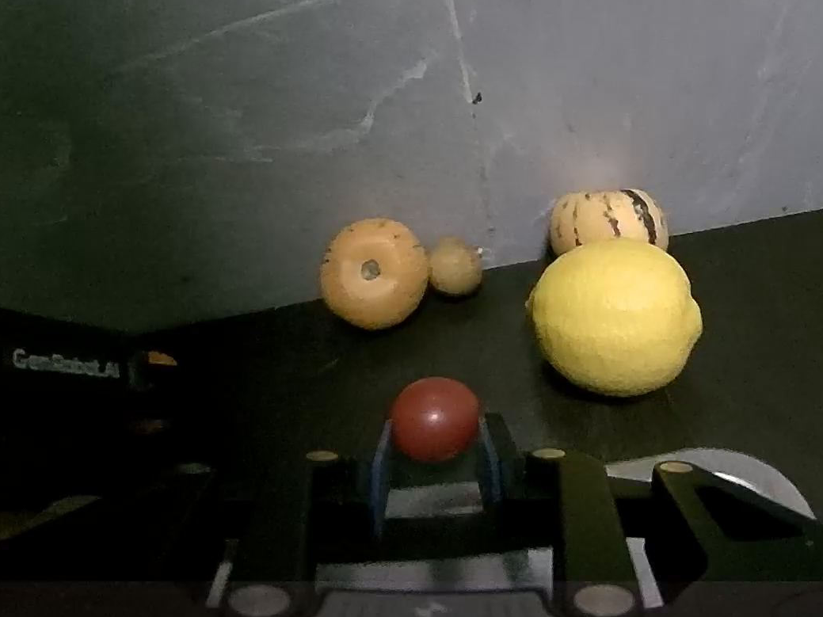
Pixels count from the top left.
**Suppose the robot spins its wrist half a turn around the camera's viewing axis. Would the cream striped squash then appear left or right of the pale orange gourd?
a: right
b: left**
b

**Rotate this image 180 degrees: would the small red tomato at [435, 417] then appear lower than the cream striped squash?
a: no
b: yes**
a

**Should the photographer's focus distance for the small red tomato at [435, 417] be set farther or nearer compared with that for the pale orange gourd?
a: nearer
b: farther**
a

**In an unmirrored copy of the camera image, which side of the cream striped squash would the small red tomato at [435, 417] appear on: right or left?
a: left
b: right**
a

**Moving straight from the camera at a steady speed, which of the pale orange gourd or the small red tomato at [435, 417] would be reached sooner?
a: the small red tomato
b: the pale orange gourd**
a

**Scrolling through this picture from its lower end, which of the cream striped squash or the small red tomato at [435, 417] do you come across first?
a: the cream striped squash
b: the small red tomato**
b

